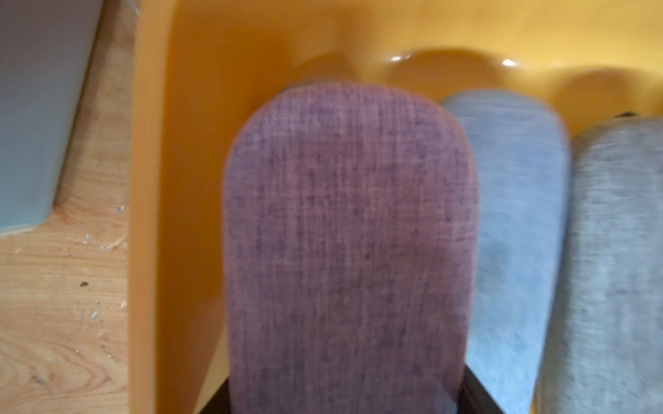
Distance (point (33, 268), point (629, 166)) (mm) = 261
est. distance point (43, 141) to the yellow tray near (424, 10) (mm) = 155
